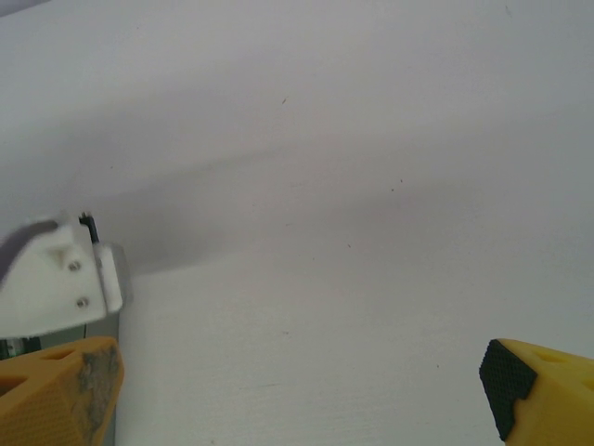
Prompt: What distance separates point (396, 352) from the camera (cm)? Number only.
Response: 23.1

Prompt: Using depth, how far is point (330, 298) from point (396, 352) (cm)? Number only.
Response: 5.5

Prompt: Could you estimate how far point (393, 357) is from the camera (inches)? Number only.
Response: 9.1

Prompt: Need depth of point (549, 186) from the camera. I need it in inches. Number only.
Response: 9.7

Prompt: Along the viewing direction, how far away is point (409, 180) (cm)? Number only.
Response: 27.0

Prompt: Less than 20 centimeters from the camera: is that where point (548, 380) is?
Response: yes

